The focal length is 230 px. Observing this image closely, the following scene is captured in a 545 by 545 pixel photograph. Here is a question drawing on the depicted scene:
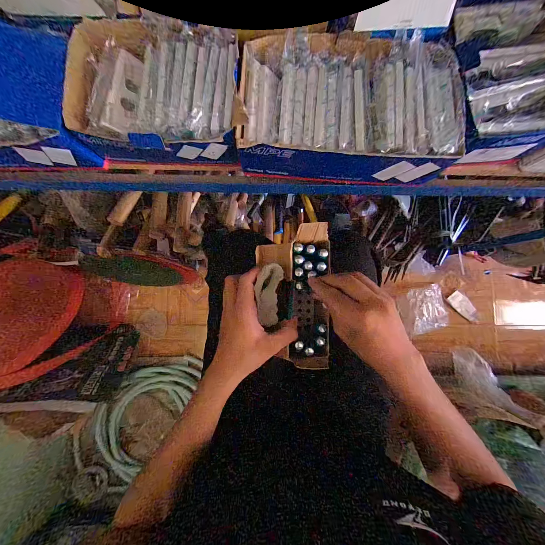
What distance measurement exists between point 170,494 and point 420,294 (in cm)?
108.1

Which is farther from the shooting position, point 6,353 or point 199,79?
point 6,353

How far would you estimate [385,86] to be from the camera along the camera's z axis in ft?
1.031

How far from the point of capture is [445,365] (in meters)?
0.939

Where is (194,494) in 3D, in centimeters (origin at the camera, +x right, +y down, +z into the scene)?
(-10.6, 30.1, 31.5)

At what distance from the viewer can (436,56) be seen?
1.013 ft

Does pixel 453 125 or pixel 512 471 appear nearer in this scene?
pixel 453 125

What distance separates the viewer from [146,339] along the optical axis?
106.4 centimetres

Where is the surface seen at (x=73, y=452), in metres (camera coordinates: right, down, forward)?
(-0.733, 0.662, 0.853)

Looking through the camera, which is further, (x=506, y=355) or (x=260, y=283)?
(x=506, y=355)

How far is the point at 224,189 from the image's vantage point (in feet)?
2.600

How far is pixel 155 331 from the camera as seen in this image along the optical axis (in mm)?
1085

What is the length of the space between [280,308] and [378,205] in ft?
2.300

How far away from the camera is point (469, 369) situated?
2.816ft

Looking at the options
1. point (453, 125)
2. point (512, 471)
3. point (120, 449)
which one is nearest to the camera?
point (453, 125)

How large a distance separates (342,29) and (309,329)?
1.365ft

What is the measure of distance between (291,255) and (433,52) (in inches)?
12.91

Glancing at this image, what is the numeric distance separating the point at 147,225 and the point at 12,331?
55.4 cm

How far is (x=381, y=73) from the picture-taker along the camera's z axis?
1.034 ft

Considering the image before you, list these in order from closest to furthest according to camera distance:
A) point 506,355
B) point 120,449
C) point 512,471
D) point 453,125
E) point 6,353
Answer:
point 453,125, point 512,471, point 6,353, point 120,449, point 506,355

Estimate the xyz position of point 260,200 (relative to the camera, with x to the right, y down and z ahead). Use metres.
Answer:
(-0.044, -0.260, 0.839)

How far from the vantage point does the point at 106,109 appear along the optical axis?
1.023 ft

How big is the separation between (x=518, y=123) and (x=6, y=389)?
1379 mm
